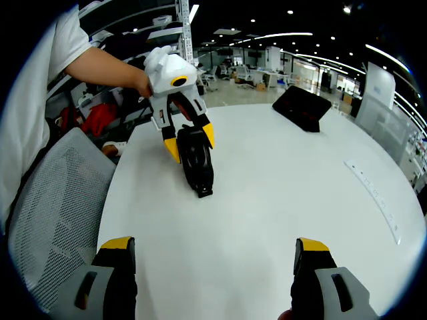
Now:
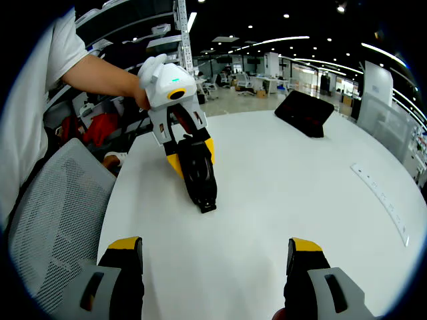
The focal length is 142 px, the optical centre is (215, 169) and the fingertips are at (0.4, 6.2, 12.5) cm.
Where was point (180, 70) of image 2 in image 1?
[182, 60]
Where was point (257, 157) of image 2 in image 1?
[253, 148]
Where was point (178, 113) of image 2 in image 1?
[178, 101]
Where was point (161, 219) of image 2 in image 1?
[159, 205]
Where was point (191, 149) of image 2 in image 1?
[190, 137]
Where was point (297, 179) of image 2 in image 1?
[292, 170]
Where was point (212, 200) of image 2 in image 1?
[209, 186]
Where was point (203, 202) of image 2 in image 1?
[200, 187]
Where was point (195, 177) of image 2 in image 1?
[194, 163]
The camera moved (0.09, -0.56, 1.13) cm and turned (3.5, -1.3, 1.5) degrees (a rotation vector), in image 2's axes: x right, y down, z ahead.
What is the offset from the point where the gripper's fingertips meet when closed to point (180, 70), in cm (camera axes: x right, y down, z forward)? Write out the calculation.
Same point in image 1: (182, 60)
Lens distortion: too large to triangulate
Depth by eye ≈ 16.7 cm
Right of the camera ≈ -5.2 cm
Down from the camera ≈ -14.7 cm
From the fingertips = (right, down, depth) − fingertips = (-5.2, -14.7, 16.7) − (0.4, 6.2, 12.5) = (-5.6, -20.9, 4.2) cm
Would closing now pinch that exact spot? no
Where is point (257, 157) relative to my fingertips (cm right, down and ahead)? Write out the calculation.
Same point in image 1: (253, 148)
Lens distortion: small
Without the rotation = (253, 148) rotated by (-3.5, 1.3, -1.5) degrees = (256, 156)
Parallax in x = 256 − 257 = -1 px, too small to triangulate
Depth by eye ≈ 29.6 cm
Right of the camera ≈ 9.0 cm
Down from the camera ≈ -2.6 cm
From the fingertips = (right, down, depth) − fingertips = (9.0, -2.6, 29.6) − (0.4, 6.2, 12.5) = (8.6, -8.8, 17.1) cm
Would closing now pinch that exact spot? no
